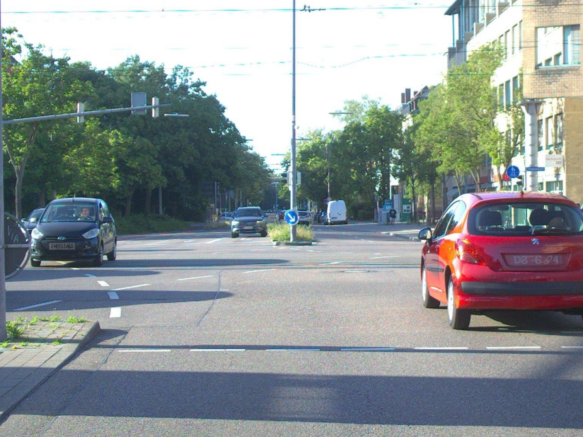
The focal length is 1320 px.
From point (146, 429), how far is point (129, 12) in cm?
2130

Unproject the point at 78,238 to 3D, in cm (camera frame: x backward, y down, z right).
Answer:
(-2991, 46, -480)

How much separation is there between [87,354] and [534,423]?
5170mm

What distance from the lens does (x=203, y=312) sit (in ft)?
55.4

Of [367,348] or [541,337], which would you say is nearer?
[367,348]

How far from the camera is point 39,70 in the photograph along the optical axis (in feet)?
260

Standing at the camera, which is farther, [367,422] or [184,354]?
[184,354]

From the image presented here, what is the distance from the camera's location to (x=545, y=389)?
33.4ft

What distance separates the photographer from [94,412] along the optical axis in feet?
30.2

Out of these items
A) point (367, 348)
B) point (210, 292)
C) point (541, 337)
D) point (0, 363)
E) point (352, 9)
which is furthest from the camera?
point (352, 9)

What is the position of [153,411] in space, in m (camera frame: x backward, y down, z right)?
(-9.18, 1.33, -0.95)

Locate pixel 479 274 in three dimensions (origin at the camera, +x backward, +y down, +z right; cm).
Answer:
(-1316, 56, 187)

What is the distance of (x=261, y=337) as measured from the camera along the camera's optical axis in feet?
45.1

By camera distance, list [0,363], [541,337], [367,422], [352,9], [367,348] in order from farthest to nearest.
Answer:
[352,9] > [541,337] > [367,348] > [0,363] > [367,422]

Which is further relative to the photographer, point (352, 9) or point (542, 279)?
point (352, 9)

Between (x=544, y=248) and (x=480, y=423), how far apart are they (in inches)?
184

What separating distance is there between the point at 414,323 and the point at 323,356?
3043 mm

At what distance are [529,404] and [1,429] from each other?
3692 mm

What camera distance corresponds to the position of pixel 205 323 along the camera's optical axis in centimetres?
1530

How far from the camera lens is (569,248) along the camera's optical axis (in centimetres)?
1307

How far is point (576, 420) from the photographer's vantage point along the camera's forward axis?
8951 mm

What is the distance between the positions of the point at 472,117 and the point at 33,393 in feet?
223

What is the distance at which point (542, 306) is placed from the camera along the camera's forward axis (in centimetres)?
1295
